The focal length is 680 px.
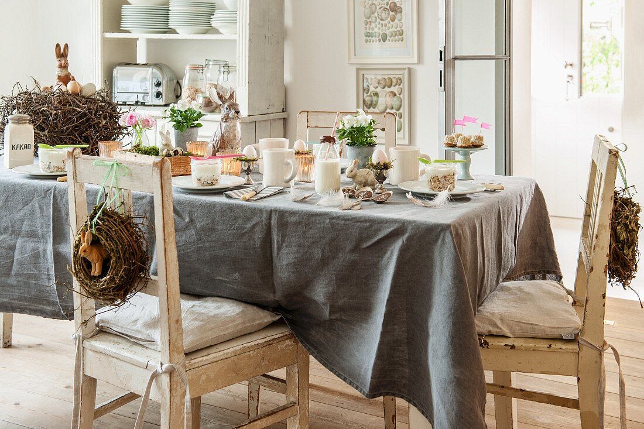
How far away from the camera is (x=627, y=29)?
11.9 ft

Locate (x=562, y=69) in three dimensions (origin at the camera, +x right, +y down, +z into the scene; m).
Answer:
(1.92, -1.16, 5.38)

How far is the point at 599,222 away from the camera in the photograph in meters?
1.53

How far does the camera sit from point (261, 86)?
3750 millimetres

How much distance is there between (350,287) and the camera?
1.52 meters

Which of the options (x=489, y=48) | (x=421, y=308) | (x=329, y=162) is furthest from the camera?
(x=489, y=48)

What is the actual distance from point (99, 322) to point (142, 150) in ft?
1.98

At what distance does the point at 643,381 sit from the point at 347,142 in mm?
1420

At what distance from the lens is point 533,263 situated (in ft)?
6.79

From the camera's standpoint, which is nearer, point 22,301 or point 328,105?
point 22,301

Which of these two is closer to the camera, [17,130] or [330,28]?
[17,130]

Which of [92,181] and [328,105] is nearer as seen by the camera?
[92,181]

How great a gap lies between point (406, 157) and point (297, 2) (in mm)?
2331

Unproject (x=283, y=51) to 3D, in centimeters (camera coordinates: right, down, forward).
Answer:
(-23, -95, 394)

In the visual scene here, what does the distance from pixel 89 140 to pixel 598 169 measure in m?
1.61

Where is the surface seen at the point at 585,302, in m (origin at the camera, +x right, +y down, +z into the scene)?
(0.61, 0.20, 1.57)

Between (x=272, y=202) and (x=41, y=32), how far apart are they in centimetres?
364

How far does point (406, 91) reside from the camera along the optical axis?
3676 mm

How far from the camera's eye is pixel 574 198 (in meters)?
5.41

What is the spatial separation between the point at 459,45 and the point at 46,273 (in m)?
2.35

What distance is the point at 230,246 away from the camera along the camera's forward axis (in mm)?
1648

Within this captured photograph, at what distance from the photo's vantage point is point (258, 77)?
146 inches

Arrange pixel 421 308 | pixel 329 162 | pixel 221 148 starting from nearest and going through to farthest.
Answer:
pixel 421 308, pixel 329 162, pixel 221 148
